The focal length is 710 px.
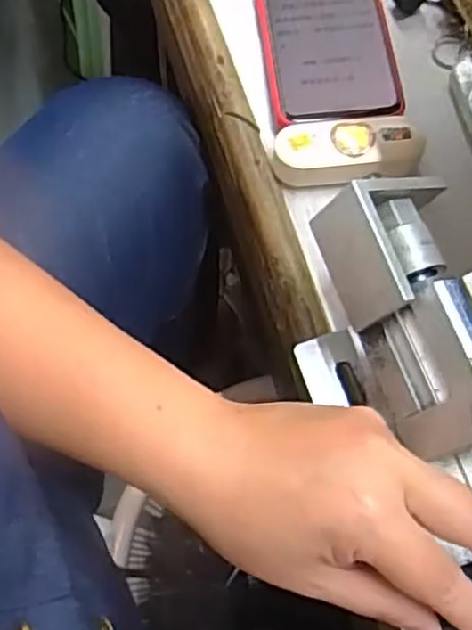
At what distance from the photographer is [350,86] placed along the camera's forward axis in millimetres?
431

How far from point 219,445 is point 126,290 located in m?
0.183

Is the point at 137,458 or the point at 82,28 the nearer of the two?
the point at 137,458

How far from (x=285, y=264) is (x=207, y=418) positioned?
12.8 centimetres

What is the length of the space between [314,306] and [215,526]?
0.487ft

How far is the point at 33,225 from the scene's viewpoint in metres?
0.422

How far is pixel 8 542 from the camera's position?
0.230 metres

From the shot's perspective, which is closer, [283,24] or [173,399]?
[173,399]

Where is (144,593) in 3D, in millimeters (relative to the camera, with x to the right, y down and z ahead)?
(-68, 205, 515)

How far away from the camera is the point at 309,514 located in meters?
0.266

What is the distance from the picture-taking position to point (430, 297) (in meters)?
0.307

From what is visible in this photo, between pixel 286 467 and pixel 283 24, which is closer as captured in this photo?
pixel 286 467

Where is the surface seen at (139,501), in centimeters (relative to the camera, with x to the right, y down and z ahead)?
(-7.5, 14.3, 53.8)

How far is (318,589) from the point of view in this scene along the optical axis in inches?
11.29

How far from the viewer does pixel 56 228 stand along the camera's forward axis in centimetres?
42.5

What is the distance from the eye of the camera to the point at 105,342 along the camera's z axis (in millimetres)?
318

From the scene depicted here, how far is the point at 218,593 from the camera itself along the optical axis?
51.7 cm

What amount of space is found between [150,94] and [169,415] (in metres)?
0.251

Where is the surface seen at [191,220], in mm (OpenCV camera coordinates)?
(-30, -63, 469)

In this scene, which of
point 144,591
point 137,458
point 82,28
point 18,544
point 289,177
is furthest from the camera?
point 82,28

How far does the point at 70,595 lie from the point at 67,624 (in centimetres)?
1.0

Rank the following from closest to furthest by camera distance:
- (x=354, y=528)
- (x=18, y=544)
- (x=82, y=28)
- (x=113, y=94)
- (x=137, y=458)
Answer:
1. (x=18, y=544)
2. (x=354, y=528)
3. (x=137, y=458)
4. (x=113, y=94)
5. (x=82, y=28)

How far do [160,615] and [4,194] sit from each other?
312 millimetres
